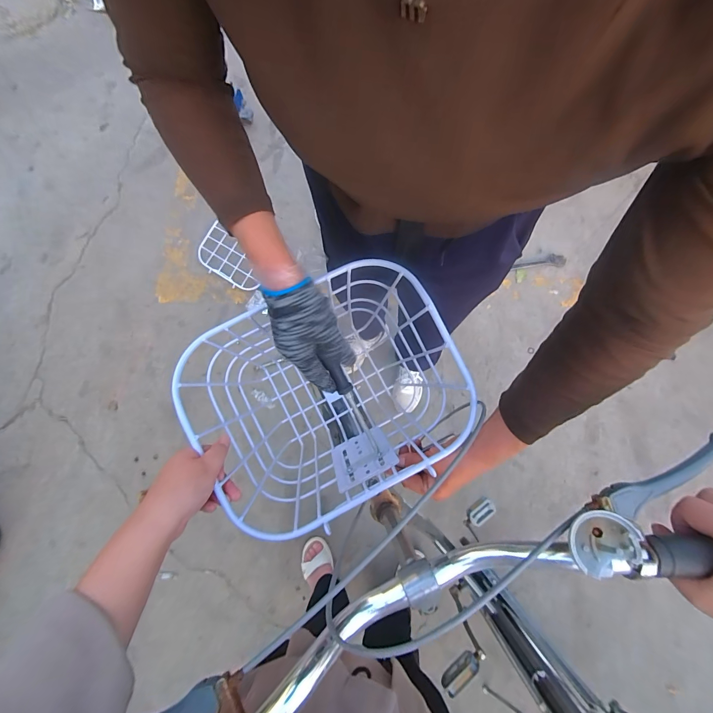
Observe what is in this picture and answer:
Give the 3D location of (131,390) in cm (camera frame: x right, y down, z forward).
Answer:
(-85.8, 13.0, 128.6)

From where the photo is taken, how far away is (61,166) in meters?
1.59

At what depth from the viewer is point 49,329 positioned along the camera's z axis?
53.12 inches

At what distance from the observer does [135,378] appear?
130.9 cm

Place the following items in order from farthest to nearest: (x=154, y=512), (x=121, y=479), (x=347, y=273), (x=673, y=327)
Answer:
(x=121, y=479)
(x=347, y=273)
(x=154, y=512)
(x=673, y=327)

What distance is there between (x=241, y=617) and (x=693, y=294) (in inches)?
55.41

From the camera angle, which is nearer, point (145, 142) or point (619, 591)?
point (619, 591)

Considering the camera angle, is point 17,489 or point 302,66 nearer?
point 302,66

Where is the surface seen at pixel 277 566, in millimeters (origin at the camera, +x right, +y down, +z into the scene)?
(-270, 721, 1159)

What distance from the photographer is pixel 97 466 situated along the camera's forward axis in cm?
117.0

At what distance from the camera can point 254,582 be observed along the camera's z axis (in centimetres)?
113.9

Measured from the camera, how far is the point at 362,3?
0.16m

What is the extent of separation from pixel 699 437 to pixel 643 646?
0.73 meters

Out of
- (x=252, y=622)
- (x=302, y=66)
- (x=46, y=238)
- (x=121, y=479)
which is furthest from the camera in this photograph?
(x=46, y=238)

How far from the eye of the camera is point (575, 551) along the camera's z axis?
252 mm

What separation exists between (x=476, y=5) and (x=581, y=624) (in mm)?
1544

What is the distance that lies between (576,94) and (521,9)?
0.05 metres

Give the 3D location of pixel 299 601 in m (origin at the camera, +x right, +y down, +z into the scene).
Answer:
(-0.187, 0.805, 1.109)

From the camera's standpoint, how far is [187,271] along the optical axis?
141.9 centimetres

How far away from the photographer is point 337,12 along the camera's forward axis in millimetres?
174

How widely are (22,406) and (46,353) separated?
20.9 cm

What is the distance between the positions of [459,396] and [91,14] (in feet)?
9.03

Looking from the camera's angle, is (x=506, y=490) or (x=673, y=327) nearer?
(x=673, y=327)
